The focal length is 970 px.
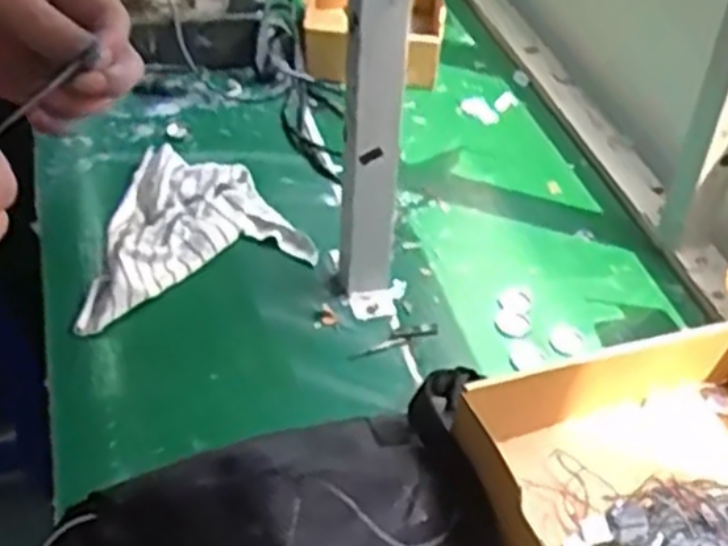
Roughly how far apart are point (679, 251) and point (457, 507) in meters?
0.422

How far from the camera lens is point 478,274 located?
3.312 feet

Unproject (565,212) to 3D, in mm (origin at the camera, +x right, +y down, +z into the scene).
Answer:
(241, -72, 1151)

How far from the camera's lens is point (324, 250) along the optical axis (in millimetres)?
993

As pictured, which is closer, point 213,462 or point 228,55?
point 213,462

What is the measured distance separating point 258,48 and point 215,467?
29.35 inches

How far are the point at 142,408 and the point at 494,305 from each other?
356mm

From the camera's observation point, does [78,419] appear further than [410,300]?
No

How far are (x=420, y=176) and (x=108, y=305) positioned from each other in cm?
42.5

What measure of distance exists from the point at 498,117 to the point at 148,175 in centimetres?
45.5

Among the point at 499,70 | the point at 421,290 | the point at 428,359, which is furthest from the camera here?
the point at 499,70

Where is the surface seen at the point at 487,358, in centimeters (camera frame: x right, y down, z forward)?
(11.6, 8.0, 89.7)

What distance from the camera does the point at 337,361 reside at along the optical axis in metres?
0.876

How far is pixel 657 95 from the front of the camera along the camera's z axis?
1.551 metres

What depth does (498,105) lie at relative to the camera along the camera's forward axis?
127.4cm

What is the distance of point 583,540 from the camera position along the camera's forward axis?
0.724 m

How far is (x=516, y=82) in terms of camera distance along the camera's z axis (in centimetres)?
135.5

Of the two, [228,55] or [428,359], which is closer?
[428,359]

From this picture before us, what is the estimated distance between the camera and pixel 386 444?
736 mm

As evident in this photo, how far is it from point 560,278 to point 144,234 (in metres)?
0.421

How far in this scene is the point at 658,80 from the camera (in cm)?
154.8

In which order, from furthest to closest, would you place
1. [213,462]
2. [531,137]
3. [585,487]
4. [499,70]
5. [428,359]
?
[499,70] → [531,137] → [428,359] → [585,487] → [213,462]

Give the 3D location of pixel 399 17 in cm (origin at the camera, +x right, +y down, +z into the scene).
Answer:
(2.7, -19.3, 73.7)
